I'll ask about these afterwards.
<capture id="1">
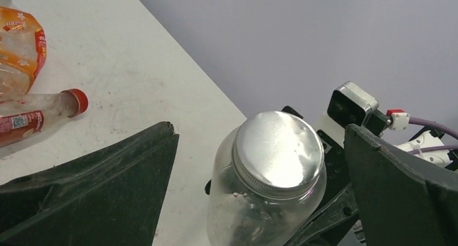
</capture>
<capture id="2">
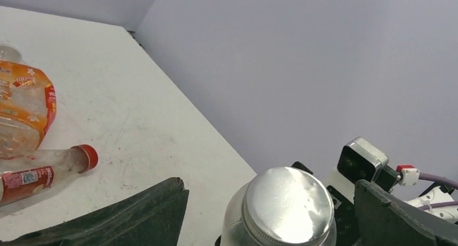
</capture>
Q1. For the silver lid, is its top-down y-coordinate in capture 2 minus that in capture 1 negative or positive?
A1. positive

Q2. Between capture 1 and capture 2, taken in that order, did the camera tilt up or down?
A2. up

